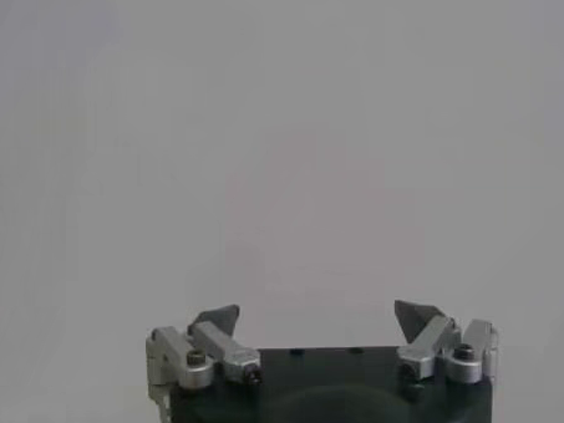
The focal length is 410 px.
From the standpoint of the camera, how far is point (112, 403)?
1.676 feet

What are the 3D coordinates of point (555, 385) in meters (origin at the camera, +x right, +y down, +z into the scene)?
(0.300, 0.190, 0.421)

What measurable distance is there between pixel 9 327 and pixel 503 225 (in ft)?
2.239

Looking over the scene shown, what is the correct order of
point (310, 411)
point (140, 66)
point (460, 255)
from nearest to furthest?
point (310, 411)
point (460, 255)
point (140, 66)

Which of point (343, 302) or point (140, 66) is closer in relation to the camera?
point (343, 302)

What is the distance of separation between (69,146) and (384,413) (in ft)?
2.147

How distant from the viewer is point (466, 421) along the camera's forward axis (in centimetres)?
12.3

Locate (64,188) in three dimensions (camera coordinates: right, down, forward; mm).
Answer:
(-323, -34, 629)

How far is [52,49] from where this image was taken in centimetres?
72.9

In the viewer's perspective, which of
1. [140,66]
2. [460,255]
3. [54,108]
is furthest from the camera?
[54,108]

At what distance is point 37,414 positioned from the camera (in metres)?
0.573

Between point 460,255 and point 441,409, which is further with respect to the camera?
point 460,255

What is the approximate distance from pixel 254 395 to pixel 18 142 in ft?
2.446

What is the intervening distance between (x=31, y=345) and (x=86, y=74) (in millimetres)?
415

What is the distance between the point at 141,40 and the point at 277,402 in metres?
0.617

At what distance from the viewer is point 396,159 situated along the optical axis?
1.413ft

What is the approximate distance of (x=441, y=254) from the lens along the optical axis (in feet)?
1.319

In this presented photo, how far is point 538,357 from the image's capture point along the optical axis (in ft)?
1.394

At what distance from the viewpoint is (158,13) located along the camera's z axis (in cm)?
61.7

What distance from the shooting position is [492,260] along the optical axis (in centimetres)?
41.4

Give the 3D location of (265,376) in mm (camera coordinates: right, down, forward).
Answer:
(-6, 59, 146)

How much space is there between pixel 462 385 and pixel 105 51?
69.4cm

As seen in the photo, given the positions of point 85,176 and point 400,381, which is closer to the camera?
point 400,381
